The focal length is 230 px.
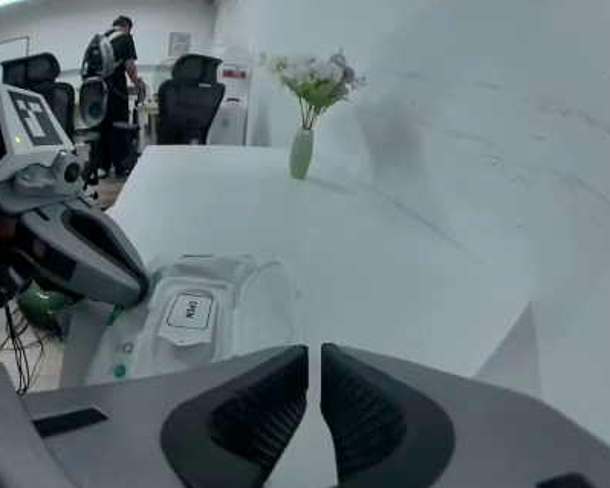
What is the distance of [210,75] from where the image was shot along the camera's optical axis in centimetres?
127.3

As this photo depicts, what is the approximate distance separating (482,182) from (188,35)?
6359 millimetres

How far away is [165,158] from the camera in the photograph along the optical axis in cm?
62.5

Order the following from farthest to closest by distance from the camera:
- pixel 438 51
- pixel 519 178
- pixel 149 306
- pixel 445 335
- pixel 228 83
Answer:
pixel 228 83 > pixel 438 51 > pixel 519 178 > pixel 445 335 > pixel 149 306

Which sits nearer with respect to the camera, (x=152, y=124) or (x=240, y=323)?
(x=240, y=323)

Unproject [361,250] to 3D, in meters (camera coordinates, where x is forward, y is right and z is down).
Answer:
(0.391, 0.097, 0.011)

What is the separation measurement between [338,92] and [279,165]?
302 mm

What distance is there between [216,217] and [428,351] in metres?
0.380

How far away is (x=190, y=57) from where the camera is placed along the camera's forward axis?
111.1 cm

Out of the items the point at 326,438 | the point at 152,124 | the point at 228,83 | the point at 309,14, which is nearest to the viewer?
the point at 326,438

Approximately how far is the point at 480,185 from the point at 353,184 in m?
0.356

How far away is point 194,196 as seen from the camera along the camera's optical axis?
44.7 cm

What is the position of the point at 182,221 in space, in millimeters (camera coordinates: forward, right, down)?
(367, -208, -37)

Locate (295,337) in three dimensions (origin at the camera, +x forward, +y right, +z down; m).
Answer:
(0.206, -0.009, 0.086)

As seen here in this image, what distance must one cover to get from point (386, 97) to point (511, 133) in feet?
1.218

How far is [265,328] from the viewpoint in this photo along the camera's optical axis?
0.189 meters

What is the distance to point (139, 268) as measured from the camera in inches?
6.88

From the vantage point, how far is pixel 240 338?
169mm

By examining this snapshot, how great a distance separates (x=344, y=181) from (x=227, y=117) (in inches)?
65.68

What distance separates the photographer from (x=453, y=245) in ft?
1.556

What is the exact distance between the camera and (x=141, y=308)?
0.168m

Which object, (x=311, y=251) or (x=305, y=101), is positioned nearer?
(x=311, y=251)

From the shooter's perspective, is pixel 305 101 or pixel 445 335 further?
pixel 305 101
